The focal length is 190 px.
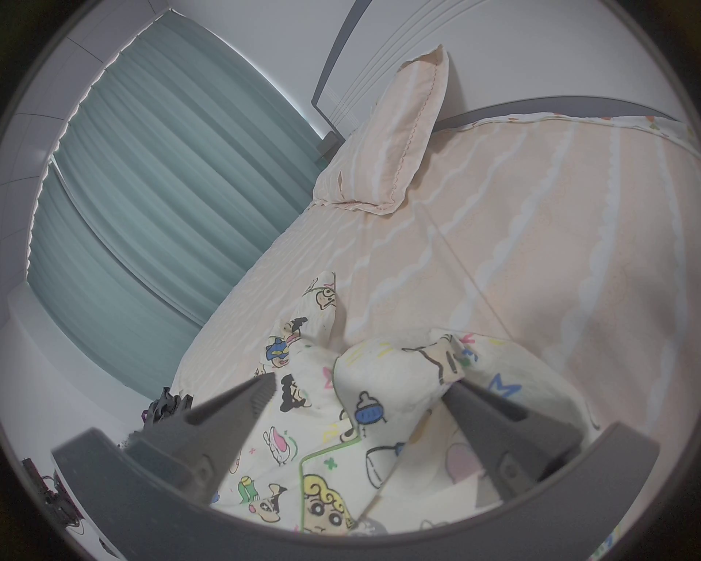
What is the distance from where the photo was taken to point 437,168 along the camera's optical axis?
0.288 m

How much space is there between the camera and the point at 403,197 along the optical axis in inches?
11.23

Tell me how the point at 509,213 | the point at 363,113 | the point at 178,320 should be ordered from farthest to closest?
the point at 178,320, the point at 363,113, the point at 509,213

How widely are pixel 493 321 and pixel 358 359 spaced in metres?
0.090

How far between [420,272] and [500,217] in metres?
0.098

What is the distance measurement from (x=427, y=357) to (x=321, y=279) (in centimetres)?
18.7

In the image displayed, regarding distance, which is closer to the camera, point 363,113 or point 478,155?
point 478,155

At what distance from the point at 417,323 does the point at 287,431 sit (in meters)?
0.150

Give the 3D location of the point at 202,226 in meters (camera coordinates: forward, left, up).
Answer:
(1.106, 1.057, 0.389)

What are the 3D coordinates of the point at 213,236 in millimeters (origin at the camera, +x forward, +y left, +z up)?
(1165, 990, 318)

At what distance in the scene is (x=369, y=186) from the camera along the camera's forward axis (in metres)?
0.333

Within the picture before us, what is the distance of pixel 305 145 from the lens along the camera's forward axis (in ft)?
3.953

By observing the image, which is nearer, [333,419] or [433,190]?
[333,419]

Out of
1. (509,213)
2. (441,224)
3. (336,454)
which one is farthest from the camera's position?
(441,224)

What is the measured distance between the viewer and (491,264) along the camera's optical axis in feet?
0.427

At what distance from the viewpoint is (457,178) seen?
233 millimetres

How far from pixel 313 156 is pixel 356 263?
139.0 cm

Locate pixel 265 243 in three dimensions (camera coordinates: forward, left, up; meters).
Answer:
(1.334, 0.635, 0.284)

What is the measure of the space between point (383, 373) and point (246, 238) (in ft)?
4.773

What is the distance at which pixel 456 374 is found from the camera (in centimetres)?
7.8

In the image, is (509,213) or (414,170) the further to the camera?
(414,170)

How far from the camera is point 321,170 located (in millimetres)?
1334

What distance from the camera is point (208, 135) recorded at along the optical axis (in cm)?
89.0
